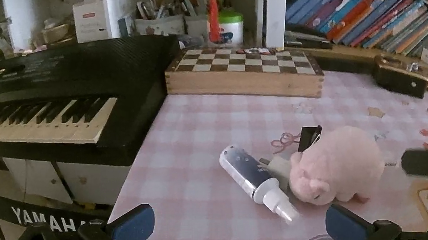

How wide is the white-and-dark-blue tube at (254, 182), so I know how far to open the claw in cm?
3.4
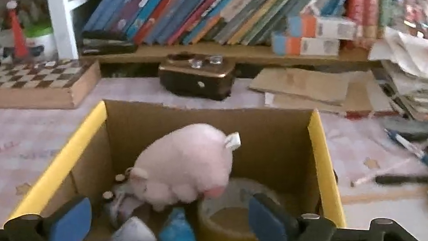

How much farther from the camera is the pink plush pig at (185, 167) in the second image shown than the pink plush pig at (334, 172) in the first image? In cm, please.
5.8
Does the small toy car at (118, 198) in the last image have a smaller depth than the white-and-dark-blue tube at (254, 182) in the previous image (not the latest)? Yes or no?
No.
